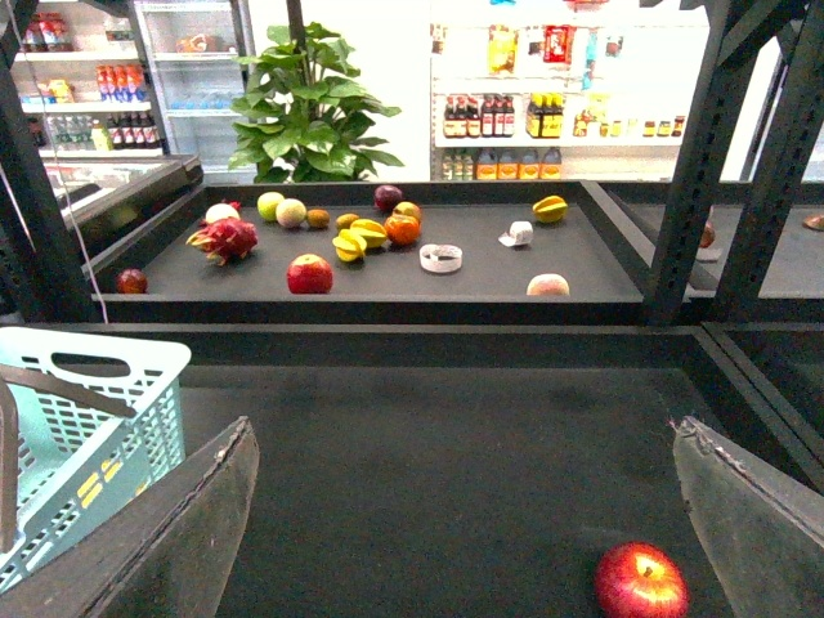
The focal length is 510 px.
### By how much, and which way, is the basket seen at (x=86, y=460) off to the side of the gripper in millimetres?
Lining my fingers up with the basket seen at (x=86, y=460) takes a sideways move of 286 mm left.

### What's the camera depth reading for the basket seen at (x=86, y=460) in millimetres?
From the lens, the basket seen at (x=86, y=460) is about 432 mm away.

